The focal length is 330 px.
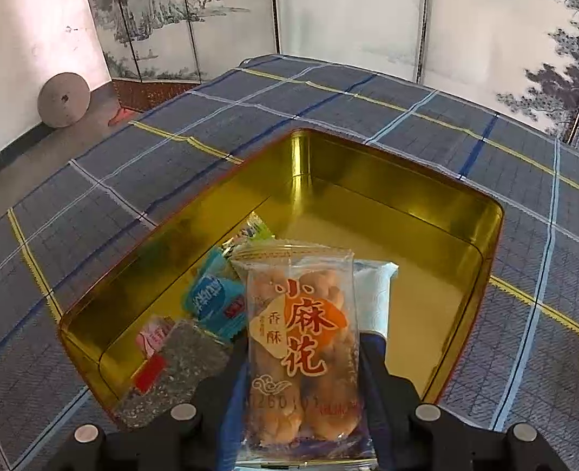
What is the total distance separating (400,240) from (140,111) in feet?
6.767

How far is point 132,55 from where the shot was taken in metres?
1.525

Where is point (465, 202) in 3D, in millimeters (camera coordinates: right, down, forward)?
(122, -25, 209)

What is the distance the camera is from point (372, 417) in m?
0.083

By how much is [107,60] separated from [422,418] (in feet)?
7.652

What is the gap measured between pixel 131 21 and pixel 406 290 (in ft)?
6.078

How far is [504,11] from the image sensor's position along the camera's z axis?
575 mm

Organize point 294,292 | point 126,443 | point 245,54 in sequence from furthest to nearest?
1. point 245,54
2. point 294,292
3. point 126,443

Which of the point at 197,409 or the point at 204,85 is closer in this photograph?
the point at 197,409

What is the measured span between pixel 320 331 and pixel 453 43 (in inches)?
38.01

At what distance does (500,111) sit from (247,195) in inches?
34.46

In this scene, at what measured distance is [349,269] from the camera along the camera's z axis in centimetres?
13.0

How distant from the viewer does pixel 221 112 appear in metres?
0.415

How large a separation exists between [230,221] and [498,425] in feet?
0.734

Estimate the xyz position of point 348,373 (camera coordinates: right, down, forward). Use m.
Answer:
(0.019, 0.044, 0.099)

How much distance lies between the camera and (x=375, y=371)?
0.091 metres

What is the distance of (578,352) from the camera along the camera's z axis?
155 millimetres

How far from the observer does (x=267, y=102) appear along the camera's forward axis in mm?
429

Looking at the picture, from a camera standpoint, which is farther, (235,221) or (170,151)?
(170,151)

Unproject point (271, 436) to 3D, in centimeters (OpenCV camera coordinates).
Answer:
(-0.6, 6.2, 8.9)

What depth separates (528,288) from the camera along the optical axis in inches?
7.77

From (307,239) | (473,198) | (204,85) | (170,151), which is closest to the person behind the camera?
(473,198)

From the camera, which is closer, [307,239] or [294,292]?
[294,292]
